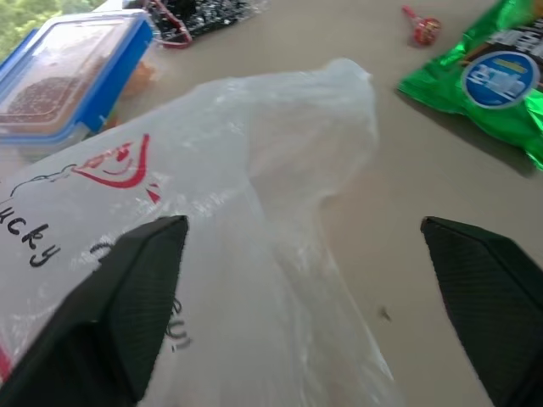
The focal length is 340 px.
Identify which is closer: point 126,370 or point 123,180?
point 126,370

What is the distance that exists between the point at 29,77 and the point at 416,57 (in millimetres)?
352

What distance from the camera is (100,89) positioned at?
28.7 centimetres

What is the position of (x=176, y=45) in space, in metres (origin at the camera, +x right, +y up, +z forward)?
(-0.114, 0.194, 0.399)

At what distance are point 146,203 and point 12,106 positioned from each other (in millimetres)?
235

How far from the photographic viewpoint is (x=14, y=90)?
0.980 feet

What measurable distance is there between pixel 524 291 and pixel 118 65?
0.339 m

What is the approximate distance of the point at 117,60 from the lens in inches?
11.92

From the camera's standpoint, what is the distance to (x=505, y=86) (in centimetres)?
23.2

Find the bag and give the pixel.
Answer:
(254,212)

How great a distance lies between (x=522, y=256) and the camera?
0.069 m

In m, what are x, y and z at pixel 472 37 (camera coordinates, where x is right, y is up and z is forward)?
(0.166, 0.140, 0.272)

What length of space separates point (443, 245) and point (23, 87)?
36.2cm

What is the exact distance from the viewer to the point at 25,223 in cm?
12.8

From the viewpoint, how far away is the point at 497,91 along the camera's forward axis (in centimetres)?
23.5

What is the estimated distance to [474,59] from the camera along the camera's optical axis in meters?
0.251

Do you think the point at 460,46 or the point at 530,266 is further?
the point at 460,46

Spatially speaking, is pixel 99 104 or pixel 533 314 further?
pixel 99 104
